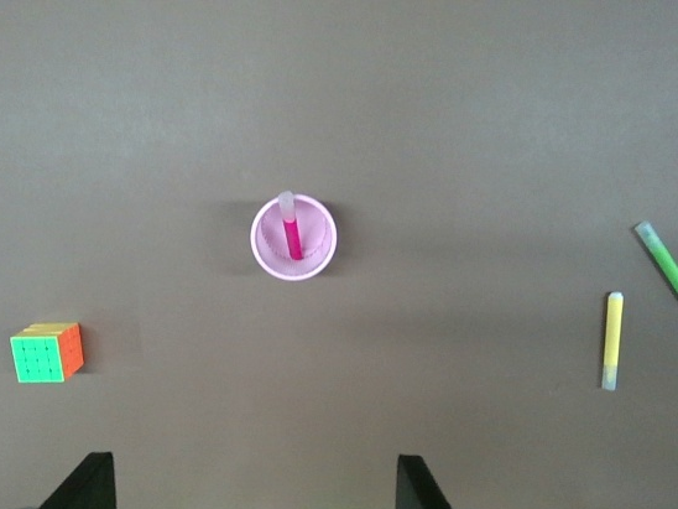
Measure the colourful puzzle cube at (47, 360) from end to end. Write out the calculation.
Actual span ≈ 7.4 cm
Edge pixels: (47, 323), (47, 382)
Apparent span = 382 − 323 = 59 px
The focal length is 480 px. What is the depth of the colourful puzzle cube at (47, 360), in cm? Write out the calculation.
Distance from the camera = focal length × actual span / apparent span = 480 × 7.4 / 59 = 60.2 cm
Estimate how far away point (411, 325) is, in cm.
62.2
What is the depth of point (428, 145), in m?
0.564
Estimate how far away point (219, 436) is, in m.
0.670
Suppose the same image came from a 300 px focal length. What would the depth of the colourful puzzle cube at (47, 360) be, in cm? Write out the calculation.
Distance from the camera = focal length × actual span / apparent span = 300 × 7.4 / 59 = 37.6 cm
